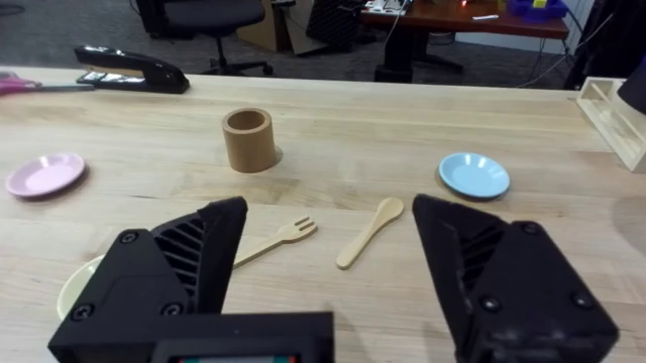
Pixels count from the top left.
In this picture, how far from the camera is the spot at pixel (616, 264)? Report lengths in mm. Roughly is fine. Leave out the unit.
348

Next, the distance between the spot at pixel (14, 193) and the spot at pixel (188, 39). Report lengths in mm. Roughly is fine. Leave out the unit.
3121

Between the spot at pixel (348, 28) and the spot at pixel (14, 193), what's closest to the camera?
spot at pixel (14, 193)

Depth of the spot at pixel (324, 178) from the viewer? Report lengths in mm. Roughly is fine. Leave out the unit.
441

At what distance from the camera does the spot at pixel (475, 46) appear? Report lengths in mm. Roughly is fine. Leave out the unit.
3009

